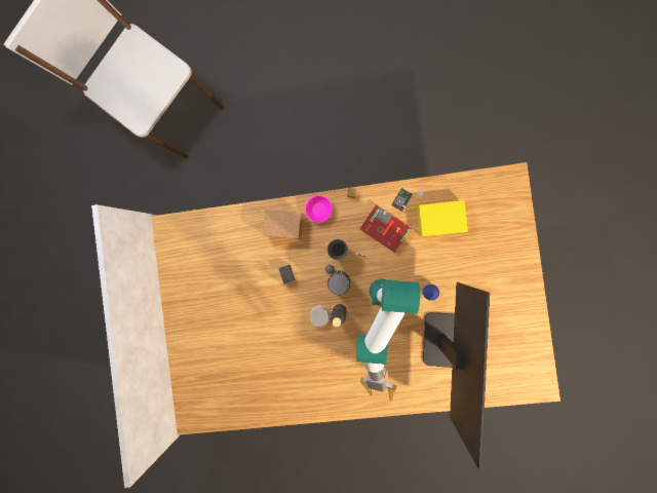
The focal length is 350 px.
How far from the card at (401, 199) is the box at (282, 224)?
A) 0.32 metres
B) 0.80 metres
C) 1.26 metres
D) 0.51 metres

D

How far back from the lens is the point at (295, 233)?
A) 1.42 metres
B) 2.81 metres

A

Let me know the depth of the jar at (339, 282).
A) 2.58 metres
B) 1.33 metres

B

Find the depth of the bowl at (318, 209).
A) 1.48 metres
B) 0.63 metres
C) 0.97 metres
D) 2.27 metres

A

Say the depth of the card at (401, 199).
A) 1.46 metres
B) 0.58 metres
C) 2.31 metres
D) 0.92 metres

A

Could you check if the point at (330, 409) is closer to the camera than 2 metres?
A) Yes
B) No

A

In three-dimensional space, how far apart are the jar at (339, 282) and the bowl at (318, 209)?
A) 0.60 metres
B) 1.05 metres
C) 0.35 metres

C

How far do you reckon the point at (406, 120) is from the point at (535, 406)?
A) 1.30 metres
B) 2.60 metres
C) 1.84 metres

C

